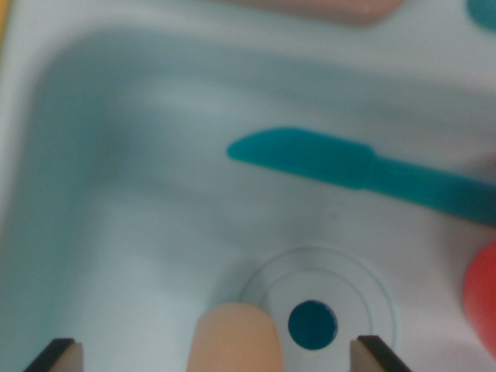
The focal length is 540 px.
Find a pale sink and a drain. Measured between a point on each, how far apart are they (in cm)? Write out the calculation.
Pale sink: at (108, 240), depth ≈ 20.6 cm
Drain: at (312, 323), depth ≈ 20.4 cm
Difference across the image ≈ 8.3 cm
Depth difference = 20.6 − 20.4 = 0.2 cm
Straight-line distance = √(difference across the image² + depth difference²) = √(8.3² + 0.2²) = 8.3 cm
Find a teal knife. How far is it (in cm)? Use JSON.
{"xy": [311, 159], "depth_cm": 20.3}
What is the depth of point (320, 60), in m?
0.145
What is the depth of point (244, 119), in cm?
20.4
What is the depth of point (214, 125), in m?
0.205
